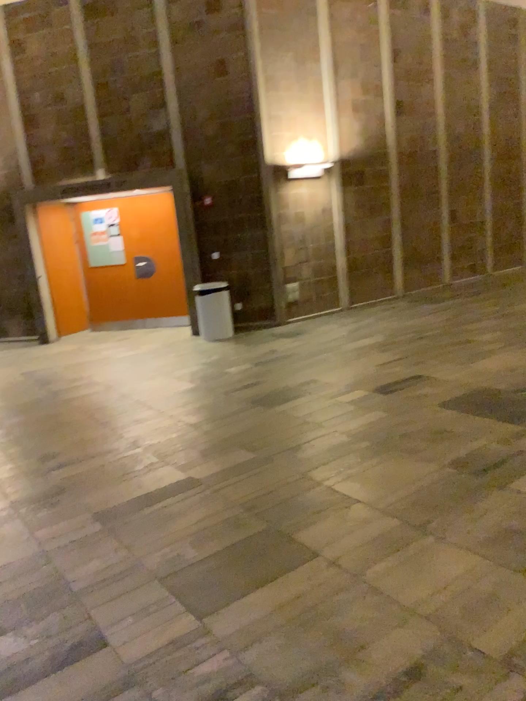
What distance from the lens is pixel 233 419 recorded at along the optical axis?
4316mm

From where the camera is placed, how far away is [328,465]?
11.0 ft

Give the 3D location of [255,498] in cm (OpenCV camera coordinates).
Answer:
(-4, 81, 304)

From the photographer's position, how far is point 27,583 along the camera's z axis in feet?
8.20

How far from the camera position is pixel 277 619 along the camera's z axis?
2102 mm

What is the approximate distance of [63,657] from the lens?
203 cm

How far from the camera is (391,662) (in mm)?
1845

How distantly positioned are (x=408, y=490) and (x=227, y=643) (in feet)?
4.31

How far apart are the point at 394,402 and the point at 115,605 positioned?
2.59m

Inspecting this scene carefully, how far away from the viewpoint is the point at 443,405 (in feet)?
13.4

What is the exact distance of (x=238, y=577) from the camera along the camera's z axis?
2369mm

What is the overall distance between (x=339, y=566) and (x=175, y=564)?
70 centimetres

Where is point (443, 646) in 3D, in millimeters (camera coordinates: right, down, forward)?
(590, 985, 1888)

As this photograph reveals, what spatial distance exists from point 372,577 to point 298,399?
2336 millimetres

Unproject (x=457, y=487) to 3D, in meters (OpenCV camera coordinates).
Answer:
(0.98, 0.73, 2.92)

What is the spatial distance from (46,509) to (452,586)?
6.98ft

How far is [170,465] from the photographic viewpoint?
3594mm
